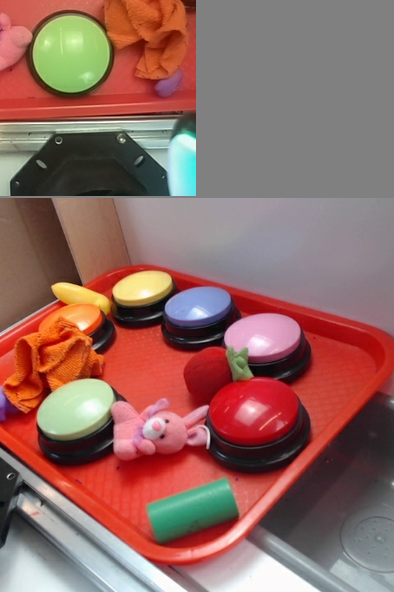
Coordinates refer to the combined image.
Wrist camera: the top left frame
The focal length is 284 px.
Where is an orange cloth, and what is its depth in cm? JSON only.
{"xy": [147, 22], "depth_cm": 24.7}
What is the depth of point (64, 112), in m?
0.275
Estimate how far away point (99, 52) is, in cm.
26.0
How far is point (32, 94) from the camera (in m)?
0.287
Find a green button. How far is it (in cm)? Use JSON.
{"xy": [70, 51], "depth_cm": 25.8}
